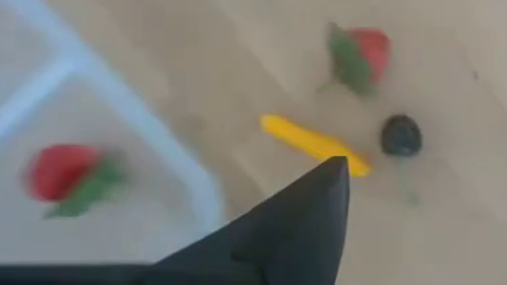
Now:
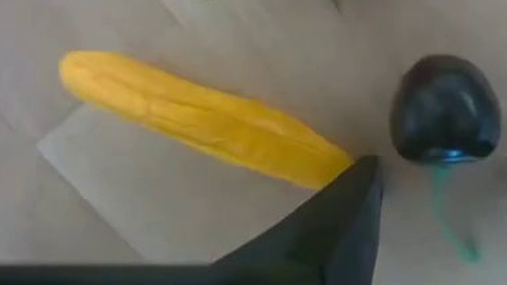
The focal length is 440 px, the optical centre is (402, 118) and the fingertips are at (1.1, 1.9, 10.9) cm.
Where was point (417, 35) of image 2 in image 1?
[392, 109]
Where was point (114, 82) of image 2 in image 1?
[280, 127]
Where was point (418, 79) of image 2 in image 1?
[390, 124]
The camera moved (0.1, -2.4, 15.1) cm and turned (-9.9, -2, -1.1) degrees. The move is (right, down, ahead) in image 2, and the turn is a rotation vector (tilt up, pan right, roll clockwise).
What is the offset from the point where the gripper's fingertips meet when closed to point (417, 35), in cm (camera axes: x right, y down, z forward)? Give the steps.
Same point in image 1: (392, 109)
Lens distortion: small
With the camera's turn undone = (392, 109) rotated by (9.9, 2, 1.1) degrees = (408, 32)
Parallax in x = 408 − 417 = -9 px, too small to triangulate
Estimated depth ≈ 11.3 cm
Right of the camera = (x − centre x) × depth ÷ focal length = (417 − 402) × 11.3 ÷ 440 = 0.4 cm
Down from the camera = (y − centre y) × depth ÷ focal length = (35 − 118) × 11.3 ÷ 440 = -2.1 cm
Offset = (right, down, depth) − fingertips = (0.4, -2.1, 11.3) − (1.1, 1.9, 10.9) = (-0.7, -4.0, 0.4) cm
Between the fingers? no
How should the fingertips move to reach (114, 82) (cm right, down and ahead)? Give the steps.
Same point in image 1: (280, 127)
Lens distortion: small
With the camera's turn undone = (280, 127) rotated by (9.9, 2, 1.1) degrees = (296, 48)
Parallax in x = 296 − 114 = 182 px
Pixels from centre = 296 − 402 = -106 px
Depth = (focal length × move right − pixels from centre × move ahead) ÷ parallax = (440 × 0.1 − (-106) × 15.1) ÷ 182 = (44 − (-1600.6)) ÷ 182 = 1644.6 ÷ 182 = 9.0 cm
Right of the camera = (x − centre x) × depth ÷ focal length = (114 − 402) × 9.0 ÷ 440 = -5.9 cm
Down from the camera = (y − centre y) × depth ÷ focal length = (82 − 118) × 9.0 ÷ 440 = -0.7 cm
Offset = (right, down, depth) − fingertips = (-5.9, -0.7, 9.0) − (1.1, 1.9, 10.9) = (-7.0, -2.6, -1.9) cm
Between the fingers? no
